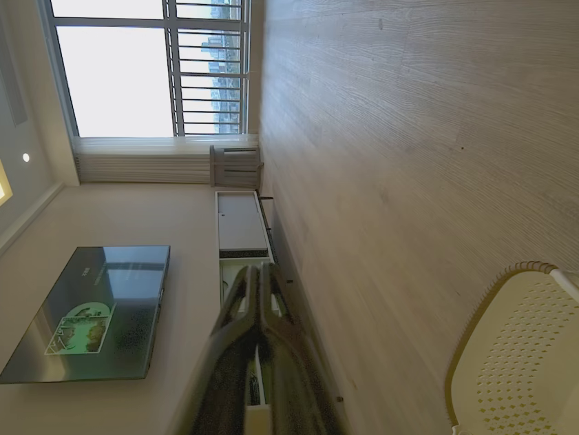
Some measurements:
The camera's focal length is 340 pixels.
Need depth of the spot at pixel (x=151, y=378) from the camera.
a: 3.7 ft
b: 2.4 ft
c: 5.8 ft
c

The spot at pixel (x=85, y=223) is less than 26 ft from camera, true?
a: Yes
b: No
a

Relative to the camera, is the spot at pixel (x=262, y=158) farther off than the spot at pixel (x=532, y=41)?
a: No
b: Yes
b

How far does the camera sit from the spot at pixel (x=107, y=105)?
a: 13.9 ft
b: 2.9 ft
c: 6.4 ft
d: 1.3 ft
a

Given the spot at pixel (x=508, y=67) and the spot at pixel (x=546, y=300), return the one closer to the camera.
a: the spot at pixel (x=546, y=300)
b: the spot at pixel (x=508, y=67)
a

